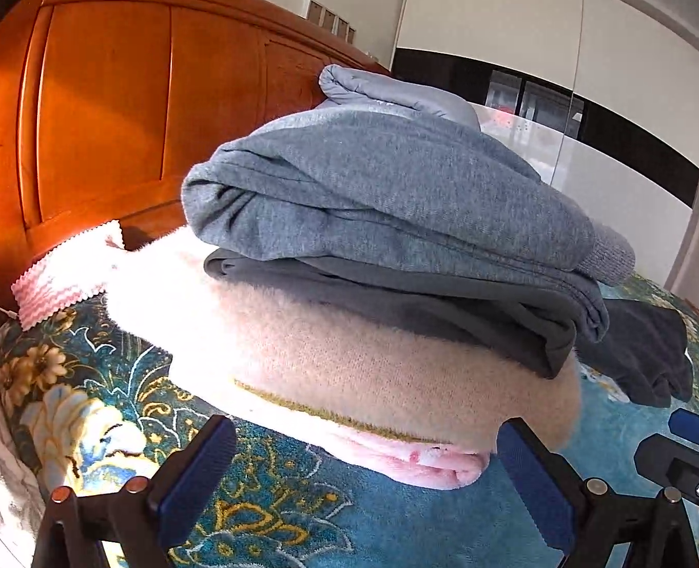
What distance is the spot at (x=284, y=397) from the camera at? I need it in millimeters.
159
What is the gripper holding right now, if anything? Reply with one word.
Nothing
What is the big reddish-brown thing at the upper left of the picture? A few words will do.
A wooden headboard
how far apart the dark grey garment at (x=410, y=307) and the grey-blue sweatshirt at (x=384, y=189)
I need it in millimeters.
62
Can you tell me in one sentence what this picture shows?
A stack of folded clothes sits on a bed with a blue floral cover and a wooden headboard, with open gripper jaws in front of it.
